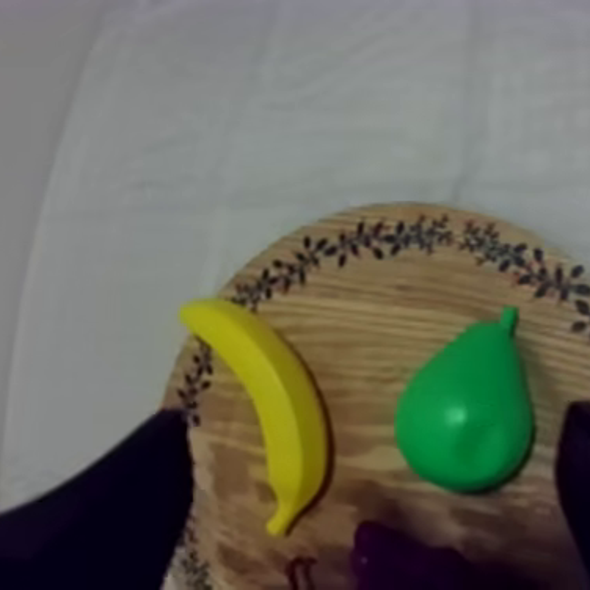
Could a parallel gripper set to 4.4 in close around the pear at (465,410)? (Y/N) Y.
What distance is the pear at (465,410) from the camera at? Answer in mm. 277 mm.
